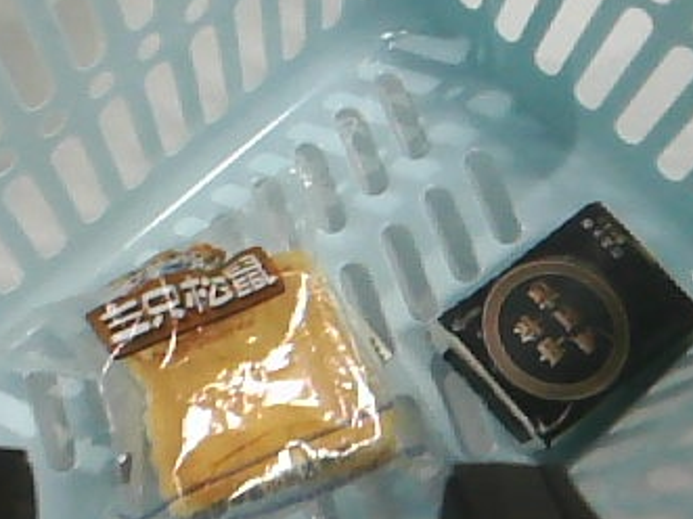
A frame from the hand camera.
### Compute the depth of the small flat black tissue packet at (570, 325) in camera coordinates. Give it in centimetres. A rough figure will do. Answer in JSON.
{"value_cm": 35}

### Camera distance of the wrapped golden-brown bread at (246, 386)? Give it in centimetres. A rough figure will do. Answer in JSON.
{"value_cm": 31}

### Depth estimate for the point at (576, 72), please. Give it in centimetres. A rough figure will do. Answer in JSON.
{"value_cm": 37}

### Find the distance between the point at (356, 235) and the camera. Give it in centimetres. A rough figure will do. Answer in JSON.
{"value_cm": 38}

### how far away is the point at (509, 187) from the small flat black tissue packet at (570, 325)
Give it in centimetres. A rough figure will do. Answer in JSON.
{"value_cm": 7}

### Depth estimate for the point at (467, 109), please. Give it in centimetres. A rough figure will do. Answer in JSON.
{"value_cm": 40}

